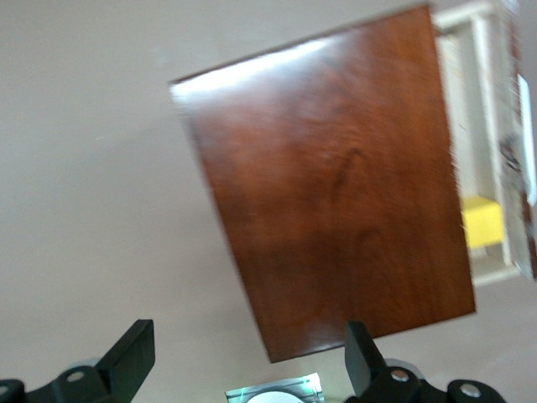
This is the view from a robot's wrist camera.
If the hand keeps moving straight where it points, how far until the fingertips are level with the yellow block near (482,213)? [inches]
9.2 in
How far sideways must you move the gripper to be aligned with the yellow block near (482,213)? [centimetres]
Right 26.8 cm
